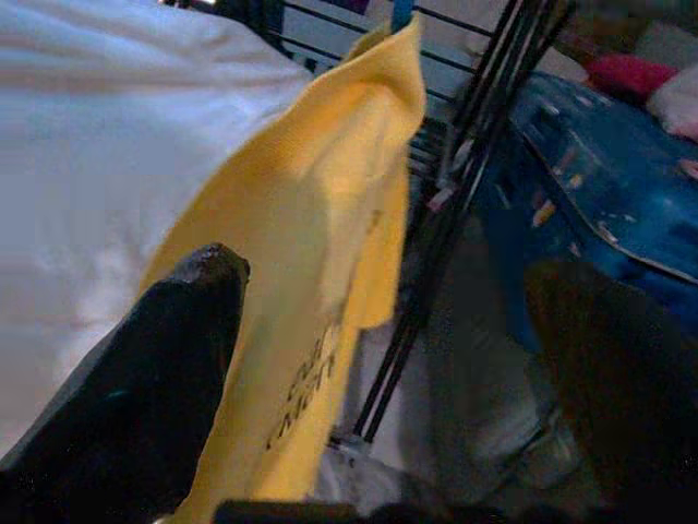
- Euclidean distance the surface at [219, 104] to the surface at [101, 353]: 246 mm
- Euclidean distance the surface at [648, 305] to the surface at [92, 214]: 287 mm
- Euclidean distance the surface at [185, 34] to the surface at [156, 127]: 56 mm
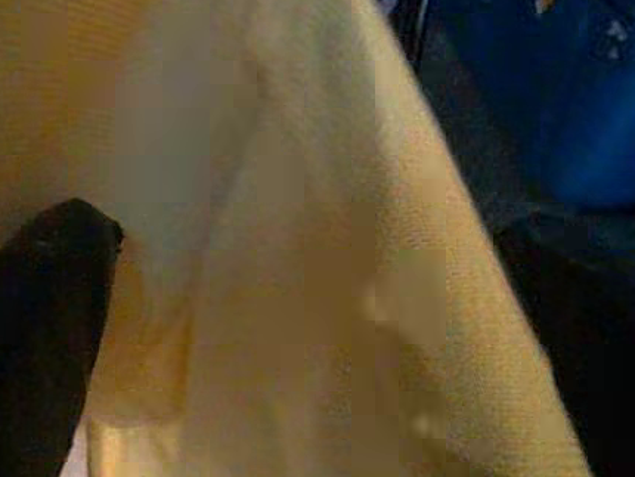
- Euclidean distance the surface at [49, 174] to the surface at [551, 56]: 519 mm
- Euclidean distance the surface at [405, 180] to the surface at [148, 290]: 58 mm
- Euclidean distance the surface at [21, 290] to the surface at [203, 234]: 46 mm
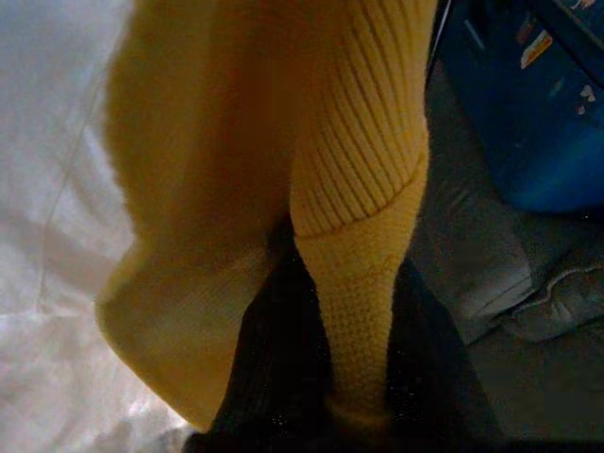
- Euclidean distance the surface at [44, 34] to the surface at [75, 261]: 108 mm
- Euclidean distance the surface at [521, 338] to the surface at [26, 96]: 555 mm
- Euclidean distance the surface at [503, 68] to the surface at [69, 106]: 525 mm
